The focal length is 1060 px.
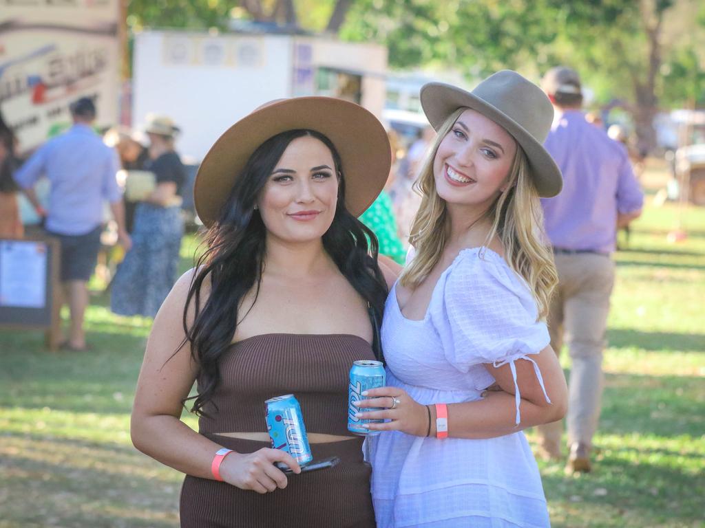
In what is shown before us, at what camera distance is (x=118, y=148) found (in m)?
12.8

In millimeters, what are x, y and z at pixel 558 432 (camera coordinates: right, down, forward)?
(1296, 1063, 6637)

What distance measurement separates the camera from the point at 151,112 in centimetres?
1912

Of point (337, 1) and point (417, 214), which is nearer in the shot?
point (417, 214)

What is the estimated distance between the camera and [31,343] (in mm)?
10438

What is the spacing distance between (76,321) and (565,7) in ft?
49.0

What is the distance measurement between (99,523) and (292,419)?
120 inches

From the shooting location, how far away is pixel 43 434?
23.1 ft

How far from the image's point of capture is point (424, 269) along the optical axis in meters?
3.14

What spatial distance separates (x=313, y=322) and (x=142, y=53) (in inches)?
652

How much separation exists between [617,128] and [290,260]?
14.8 meters

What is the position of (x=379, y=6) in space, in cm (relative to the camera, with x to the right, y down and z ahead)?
(62, -600, 2456)

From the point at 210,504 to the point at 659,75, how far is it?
5617 centimetres

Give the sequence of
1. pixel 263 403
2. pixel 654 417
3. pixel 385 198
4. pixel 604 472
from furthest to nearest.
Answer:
pixel 654 417, pixel 604 472, pixel 385 198, pixel 263 403

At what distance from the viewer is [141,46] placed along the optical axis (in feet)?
61.4

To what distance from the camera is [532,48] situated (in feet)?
80.5

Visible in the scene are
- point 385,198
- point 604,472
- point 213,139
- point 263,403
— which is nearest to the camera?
point 263,403

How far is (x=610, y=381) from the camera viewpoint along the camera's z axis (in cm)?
926

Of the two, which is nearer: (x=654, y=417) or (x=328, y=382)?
(x=328, y=382)

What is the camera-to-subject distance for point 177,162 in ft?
33.7

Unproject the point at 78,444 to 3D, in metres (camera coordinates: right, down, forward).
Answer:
(-1.78, 1.18, 6.87)

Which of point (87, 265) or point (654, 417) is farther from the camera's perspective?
point (87, 265)

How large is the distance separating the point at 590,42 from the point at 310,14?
63.3 ft
